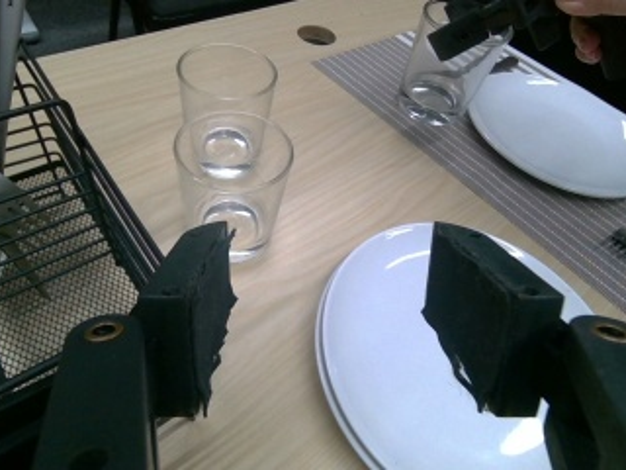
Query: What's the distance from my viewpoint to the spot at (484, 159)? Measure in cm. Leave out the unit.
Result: 43.8
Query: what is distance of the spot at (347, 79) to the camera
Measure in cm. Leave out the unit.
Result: 48.5
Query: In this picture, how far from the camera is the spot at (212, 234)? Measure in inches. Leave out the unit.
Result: 3.7
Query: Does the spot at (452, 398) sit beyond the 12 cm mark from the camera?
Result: Yes.
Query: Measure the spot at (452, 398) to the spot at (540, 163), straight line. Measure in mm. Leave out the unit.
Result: 283
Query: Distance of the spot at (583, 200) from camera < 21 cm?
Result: No.
